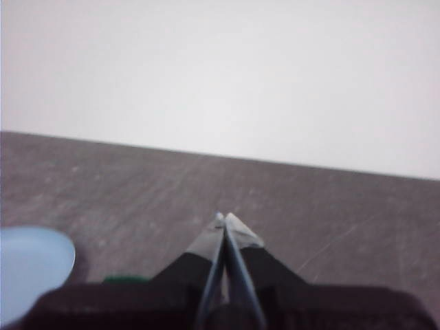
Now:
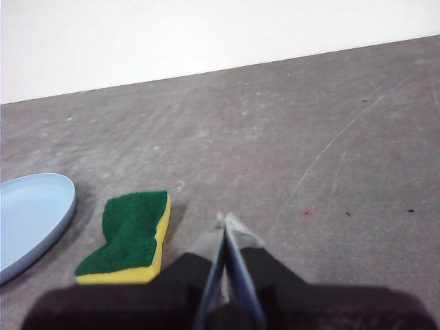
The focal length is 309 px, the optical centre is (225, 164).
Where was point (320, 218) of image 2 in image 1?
out of view
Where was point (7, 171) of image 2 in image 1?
[7, 211]
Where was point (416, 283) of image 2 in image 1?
out of view
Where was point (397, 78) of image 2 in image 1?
[368, 212]
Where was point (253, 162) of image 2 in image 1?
hidden
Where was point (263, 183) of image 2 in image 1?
hidden
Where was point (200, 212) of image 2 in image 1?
hidden
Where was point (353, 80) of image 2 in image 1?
[332, 202]
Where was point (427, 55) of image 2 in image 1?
[397, 195]
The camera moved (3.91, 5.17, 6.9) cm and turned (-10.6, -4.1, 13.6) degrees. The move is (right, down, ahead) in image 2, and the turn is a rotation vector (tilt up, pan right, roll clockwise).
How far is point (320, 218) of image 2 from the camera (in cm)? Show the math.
Match in image 1: out of view, so can't triangulate
Depth by eye ≈ 29.6 cm
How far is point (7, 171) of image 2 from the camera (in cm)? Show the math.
Match in image 1: (7, 211)
Lens distortion: small
Corrected for the turn = (7, 211) rotated by (10.6, 4.1, -13.6) degrees = (52, 197)
Shift in x = 52 - 7 = 45 px
Pixels from centre = 52 - 225 = -173 px
Depth = (focal length * move right - pixels from centre * move ahead) / shift = (309 * 3.91 - (-173) * 6.9) / 45 = (1208.19 - (-1193.7)) / 45 = 2401.89 / 45 = 53.4 cm
